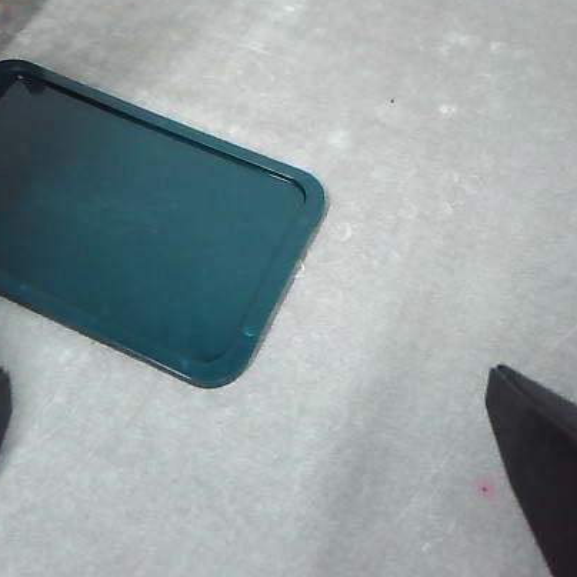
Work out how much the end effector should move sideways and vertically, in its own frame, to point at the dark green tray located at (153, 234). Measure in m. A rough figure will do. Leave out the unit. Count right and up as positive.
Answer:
[-0.06, -0.08]
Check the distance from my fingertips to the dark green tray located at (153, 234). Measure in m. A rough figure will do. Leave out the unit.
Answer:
0.29
